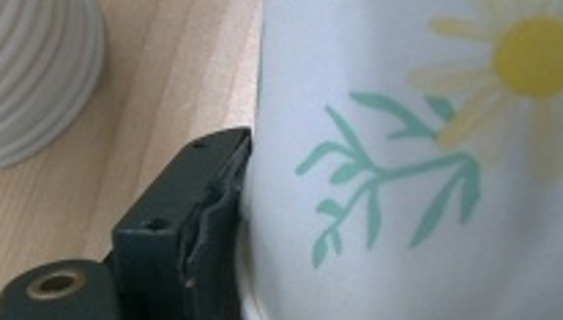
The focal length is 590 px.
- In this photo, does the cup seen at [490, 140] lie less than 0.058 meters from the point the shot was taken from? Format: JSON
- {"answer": true}
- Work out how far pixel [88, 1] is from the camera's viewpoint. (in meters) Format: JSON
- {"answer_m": 0.188}
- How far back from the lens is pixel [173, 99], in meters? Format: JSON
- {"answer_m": 0.181}
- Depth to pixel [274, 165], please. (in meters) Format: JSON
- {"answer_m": 0.053}
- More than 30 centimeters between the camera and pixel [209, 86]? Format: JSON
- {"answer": false}
